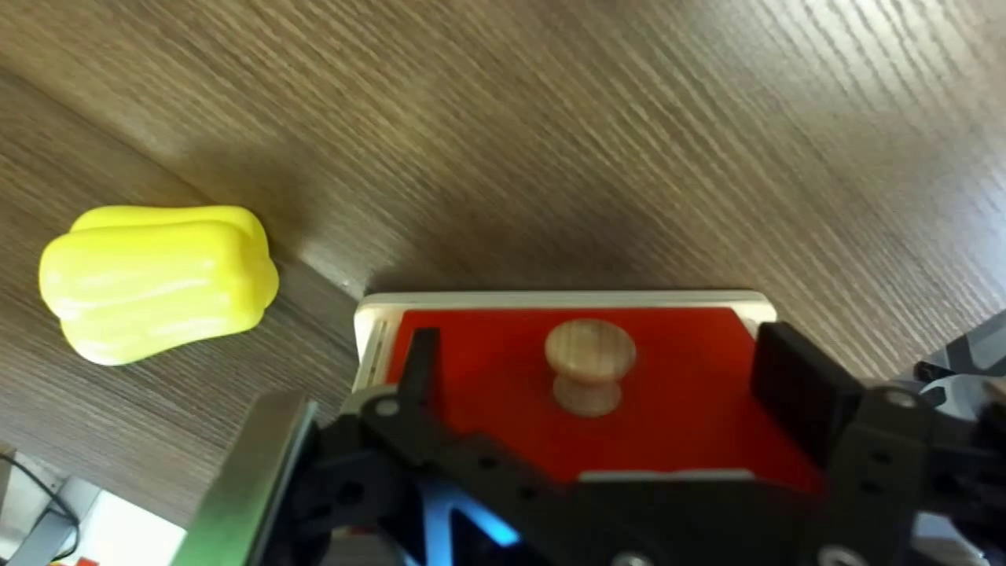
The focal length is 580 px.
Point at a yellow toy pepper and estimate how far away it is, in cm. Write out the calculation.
Pixel: (158, 283)
Endpoints: (137, 206), (176, 346)
Size in the image = √((176 − 137)² + (346 − 206)²) = 145 px
Physical size ≈ 4.6 cm
Distance = focal length × physical size / size in the image = 580 × 4.6 / 145 = 18.4 cm
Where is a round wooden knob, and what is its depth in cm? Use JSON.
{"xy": [590, 353], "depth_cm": 16.1}
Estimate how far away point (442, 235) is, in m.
0.205
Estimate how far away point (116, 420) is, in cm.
25.7
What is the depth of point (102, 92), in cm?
18.3
